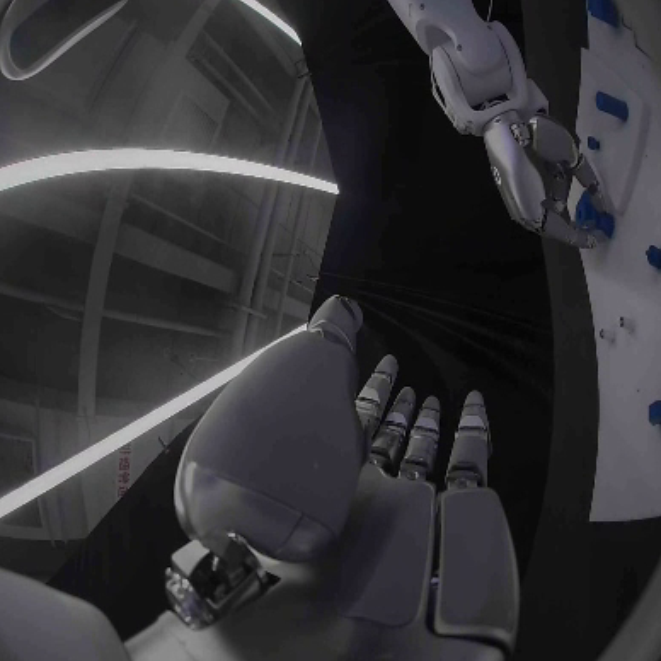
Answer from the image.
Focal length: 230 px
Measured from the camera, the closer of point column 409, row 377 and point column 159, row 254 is point column 409, row 377.
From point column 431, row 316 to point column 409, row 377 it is 0.32m.
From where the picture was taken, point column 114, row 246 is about 1.38m away.
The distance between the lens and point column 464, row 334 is 1.02m.
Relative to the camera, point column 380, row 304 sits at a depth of 1.33m.
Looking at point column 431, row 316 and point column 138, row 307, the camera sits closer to point column 431, row 316.
